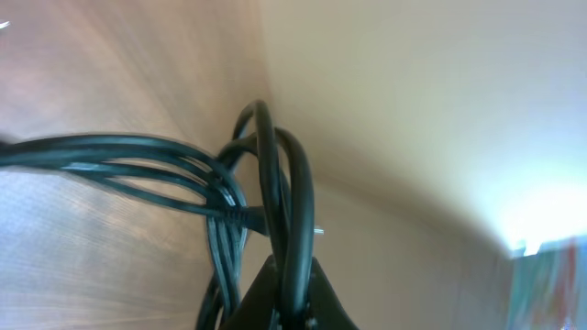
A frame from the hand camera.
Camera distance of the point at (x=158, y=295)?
About 21.3 inches.
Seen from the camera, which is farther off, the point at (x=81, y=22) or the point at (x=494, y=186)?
The point at (x=494, y=186).
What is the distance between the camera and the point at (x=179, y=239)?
About 21.3 inches.
